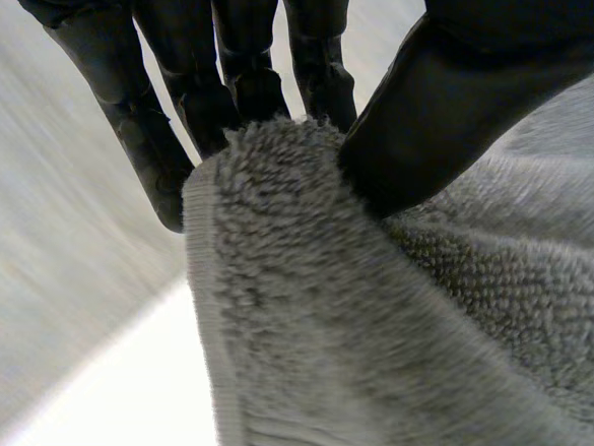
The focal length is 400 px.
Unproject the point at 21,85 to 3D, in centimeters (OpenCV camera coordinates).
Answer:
(-32.3, -16.1, 46.7)

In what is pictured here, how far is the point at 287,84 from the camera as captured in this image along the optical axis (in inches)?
28.45

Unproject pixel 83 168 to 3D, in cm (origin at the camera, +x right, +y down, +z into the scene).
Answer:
(-27.3, -7.0, 51.0)

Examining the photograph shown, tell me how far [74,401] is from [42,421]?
4.1 cm

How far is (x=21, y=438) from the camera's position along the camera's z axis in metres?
0.451

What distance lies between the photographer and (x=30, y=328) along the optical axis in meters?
0.474

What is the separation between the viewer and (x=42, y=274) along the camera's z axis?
1.577 feet

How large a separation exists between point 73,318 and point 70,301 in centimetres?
2.3

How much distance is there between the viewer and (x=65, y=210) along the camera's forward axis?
19.56 inches

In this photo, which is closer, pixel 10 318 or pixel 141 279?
pixel 10 318

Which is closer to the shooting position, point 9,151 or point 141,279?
point 9,151

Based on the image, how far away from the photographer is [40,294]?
1.575ft

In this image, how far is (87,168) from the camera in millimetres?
513

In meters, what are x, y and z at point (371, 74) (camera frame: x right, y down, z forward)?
(0.163, -0.327, 0.873)

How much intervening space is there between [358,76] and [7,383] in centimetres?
78.5

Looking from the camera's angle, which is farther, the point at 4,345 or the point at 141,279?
the point at 141,279

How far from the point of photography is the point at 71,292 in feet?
1.646

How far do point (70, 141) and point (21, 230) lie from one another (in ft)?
0.398

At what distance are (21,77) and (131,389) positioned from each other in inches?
15.08

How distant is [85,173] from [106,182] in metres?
0.027

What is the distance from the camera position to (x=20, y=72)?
466 millimetres
